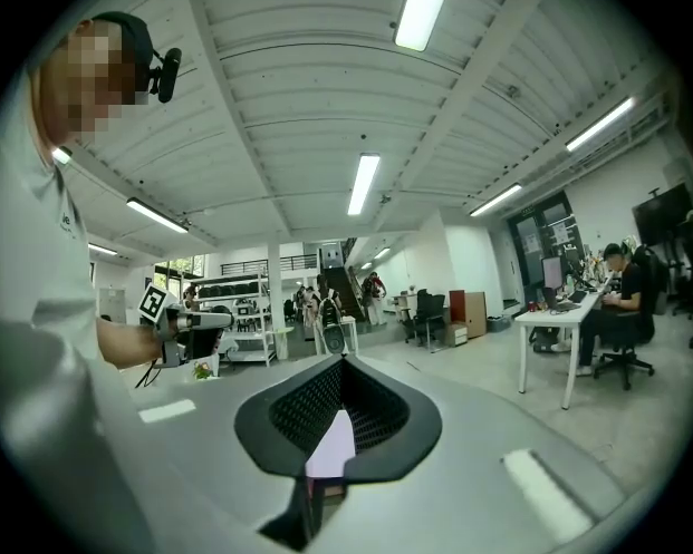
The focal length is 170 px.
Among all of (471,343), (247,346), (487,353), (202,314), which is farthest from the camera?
(247,346)

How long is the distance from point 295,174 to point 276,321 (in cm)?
300.3

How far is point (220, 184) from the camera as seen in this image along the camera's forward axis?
190.8 cm

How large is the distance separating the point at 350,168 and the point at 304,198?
1.019 metres

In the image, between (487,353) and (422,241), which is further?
(422,241)

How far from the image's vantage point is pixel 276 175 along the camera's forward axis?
6.704ft

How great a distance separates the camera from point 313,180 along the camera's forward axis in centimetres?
227.1

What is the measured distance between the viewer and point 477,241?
3.363 m

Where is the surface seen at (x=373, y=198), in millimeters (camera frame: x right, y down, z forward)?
(508, -1476, 2990)

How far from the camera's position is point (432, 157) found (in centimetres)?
195.5

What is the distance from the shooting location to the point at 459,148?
1.731m

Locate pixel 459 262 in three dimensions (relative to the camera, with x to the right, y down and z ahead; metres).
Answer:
(2.415, -0.304, 3.220)

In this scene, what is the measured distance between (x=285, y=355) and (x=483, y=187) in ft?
18.227

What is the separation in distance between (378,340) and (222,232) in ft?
14.783

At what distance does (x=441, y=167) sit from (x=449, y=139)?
583 mm

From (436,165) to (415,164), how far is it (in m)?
0.523

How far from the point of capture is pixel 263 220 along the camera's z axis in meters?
3.212

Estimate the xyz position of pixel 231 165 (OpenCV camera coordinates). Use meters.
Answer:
(-1.455, -1.410, 1.645)

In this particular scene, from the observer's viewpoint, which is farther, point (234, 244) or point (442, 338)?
point (234, 244)

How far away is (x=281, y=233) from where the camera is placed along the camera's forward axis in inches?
152.18

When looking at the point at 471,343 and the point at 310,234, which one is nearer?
the point at 471,343

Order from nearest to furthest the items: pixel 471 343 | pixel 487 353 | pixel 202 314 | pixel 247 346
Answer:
1. pixel 202 314
2. pixel 487 353
3. pixel 471 343
4. pixel 247 346

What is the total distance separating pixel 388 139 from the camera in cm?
164.7
